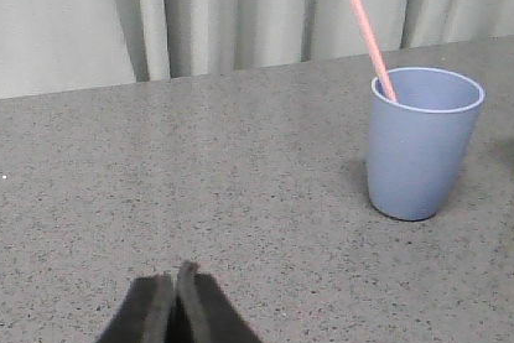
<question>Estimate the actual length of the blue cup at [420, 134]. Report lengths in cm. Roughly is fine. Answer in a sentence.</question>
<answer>The overall length of the blue cup at [420, 134] works out to 12 centimetres.</answer>
